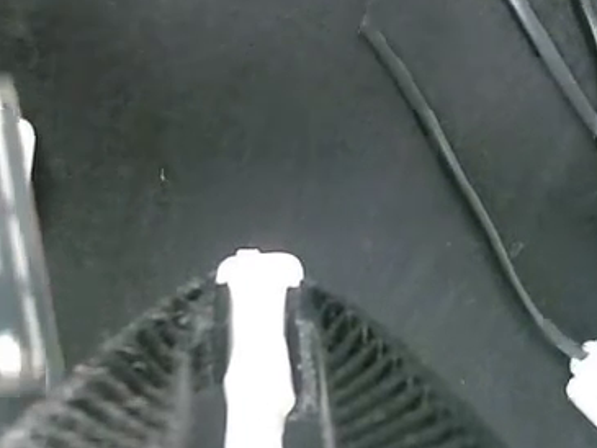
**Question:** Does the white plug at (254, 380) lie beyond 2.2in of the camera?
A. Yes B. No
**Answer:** A. Yes

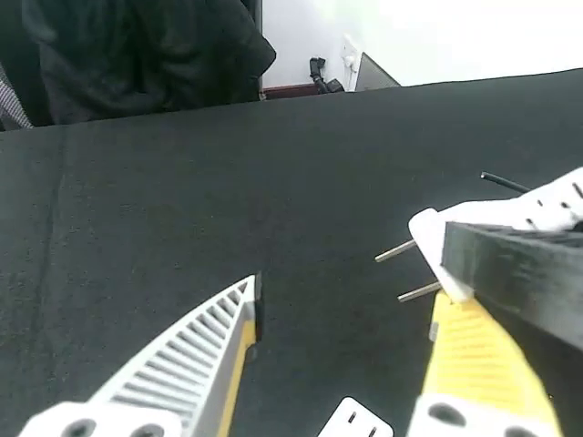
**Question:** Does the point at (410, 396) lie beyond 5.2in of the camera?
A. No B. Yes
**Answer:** B. Yes

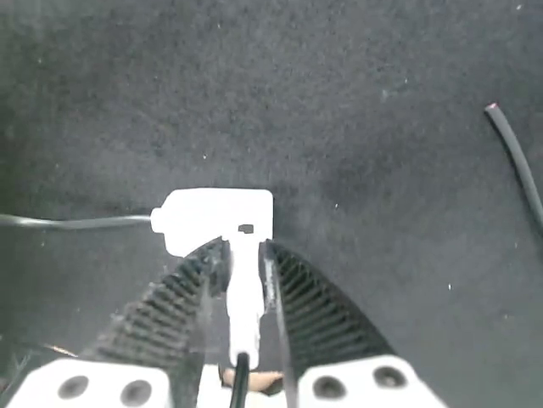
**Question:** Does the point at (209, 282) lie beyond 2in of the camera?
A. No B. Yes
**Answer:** B. Yes

